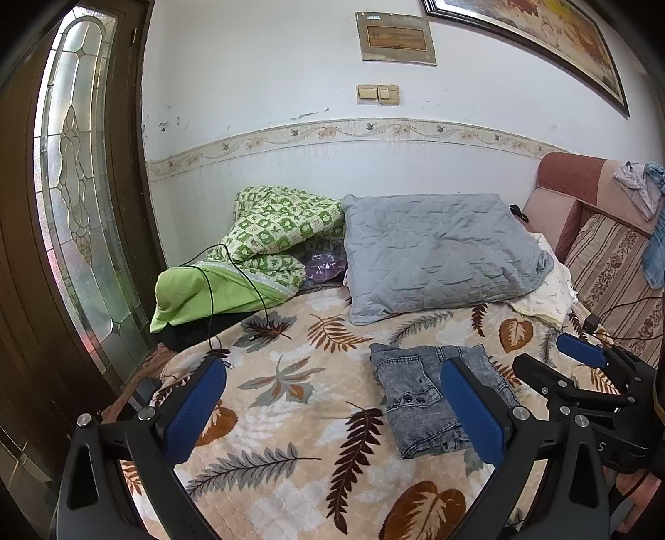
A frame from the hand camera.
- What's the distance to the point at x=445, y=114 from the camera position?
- About 0.820m
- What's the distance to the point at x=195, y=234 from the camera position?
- About 1.068m
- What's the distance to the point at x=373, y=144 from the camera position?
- About 0.900m
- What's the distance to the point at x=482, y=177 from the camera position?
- About 0.928m
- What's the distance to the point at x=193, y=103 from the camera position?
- About 0.794m
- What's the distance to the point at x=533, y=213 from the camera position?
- About 0.891m
